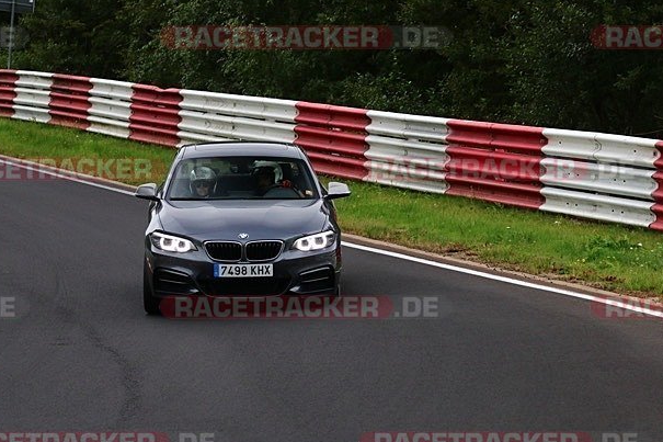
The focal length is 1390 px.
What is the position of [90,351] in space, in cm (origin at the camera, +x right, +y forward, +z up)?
(-177, 1022, -96)

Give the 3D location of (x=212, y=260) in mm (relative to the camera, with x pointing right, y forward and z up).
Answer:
(-999, 11644, -330)

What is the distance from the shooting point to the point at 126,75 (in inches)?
1726

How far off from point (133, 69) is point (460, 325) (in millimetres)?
33105

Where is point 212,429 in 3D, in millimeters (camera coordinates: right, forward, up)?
(-680, 7937, -1185)

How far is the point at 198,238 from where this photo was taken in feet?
38.4

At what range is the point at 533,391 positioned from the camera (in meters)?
9.01

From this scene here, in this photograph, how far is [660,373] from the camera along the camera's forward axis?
9.59 m

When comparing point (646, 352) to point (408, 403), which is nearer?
point (408, 403)

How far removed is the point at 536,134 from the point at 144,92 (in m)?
10.6

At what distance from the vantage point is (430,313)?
1189 cm

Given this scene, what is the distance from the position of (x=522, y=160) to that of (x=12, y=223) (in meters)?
6.53

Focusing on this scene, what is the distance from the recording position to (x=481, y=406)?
8.56m

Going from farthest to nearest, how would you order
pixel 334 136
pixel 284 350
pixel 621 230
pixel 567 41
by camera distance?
pixel 567 41, pixel 334 136, pixel 621 230, pixel 284 350

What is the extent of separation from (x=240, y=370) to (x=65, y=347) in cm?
158

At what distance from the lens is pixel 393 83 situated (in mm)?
31507

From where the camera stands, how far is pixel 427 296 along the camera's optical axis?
1262 centimetres

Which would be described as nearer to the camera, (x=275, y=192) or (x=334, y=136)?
(x=275, y=192)

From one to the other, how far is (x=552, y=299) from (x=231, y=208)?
299cm

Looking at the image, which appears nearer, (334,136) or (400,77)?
(334,136)

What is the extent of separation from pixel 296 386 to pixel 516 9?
821 inches

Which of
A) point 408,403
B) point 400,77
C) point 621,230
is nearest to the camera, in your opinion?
point 408,403

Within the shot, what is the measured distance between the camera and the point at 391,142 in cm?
2021
